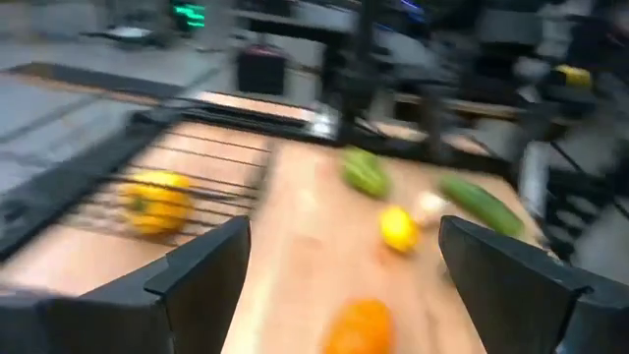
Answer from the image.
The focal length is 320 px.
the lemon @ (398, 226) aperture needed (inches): 2.0
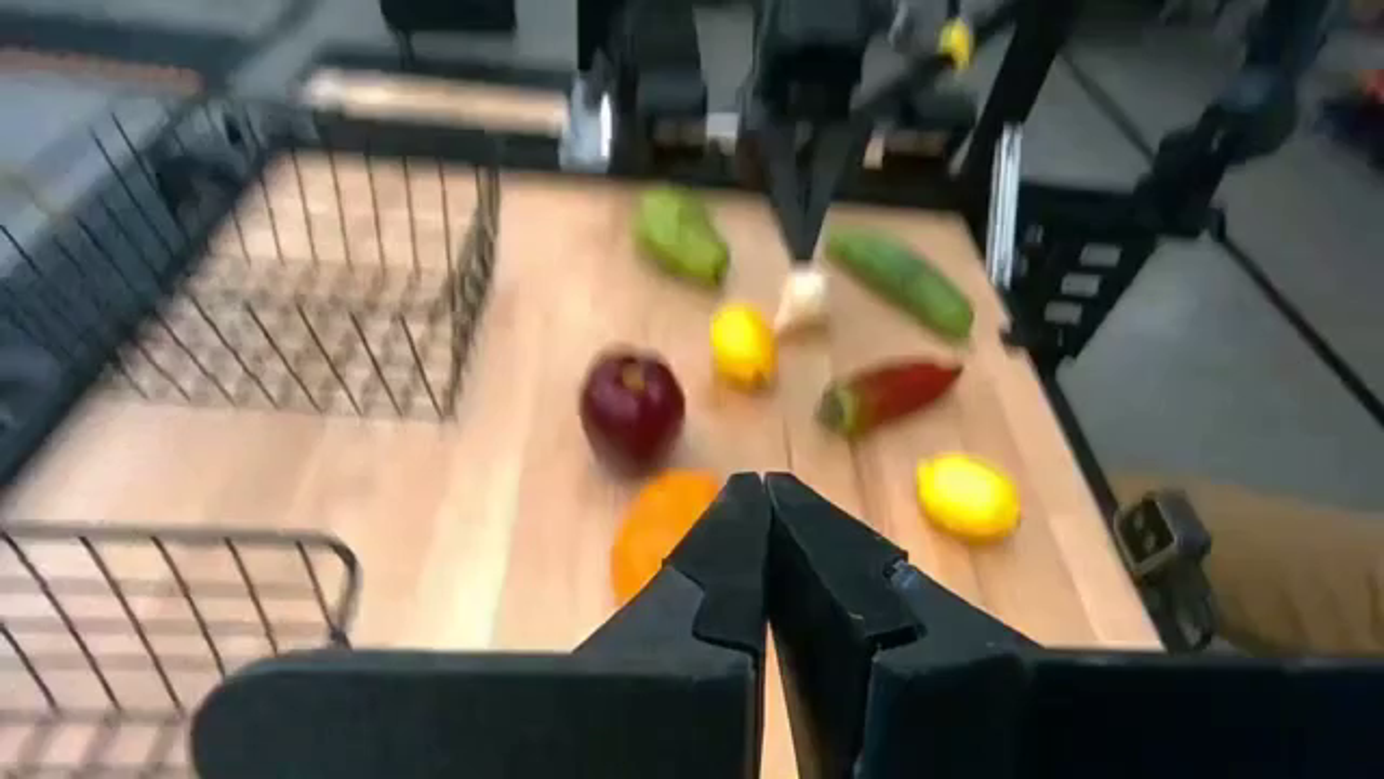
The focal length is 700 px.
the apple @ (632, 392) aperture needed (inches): 2.6
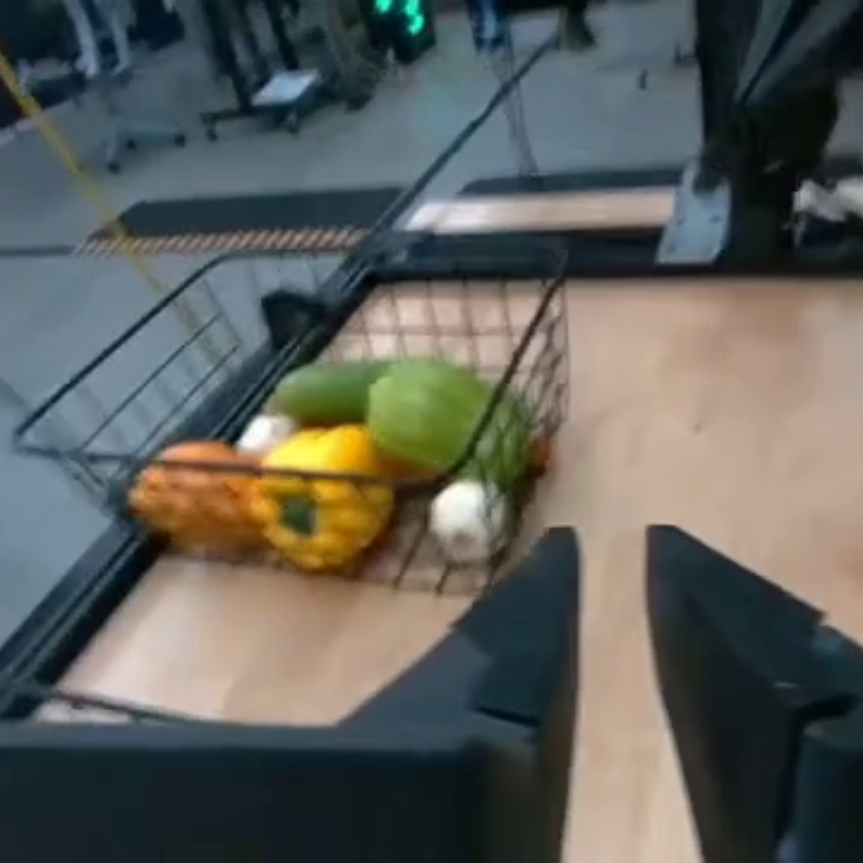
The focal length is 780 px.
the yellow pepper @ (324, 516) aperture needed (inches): 3.2
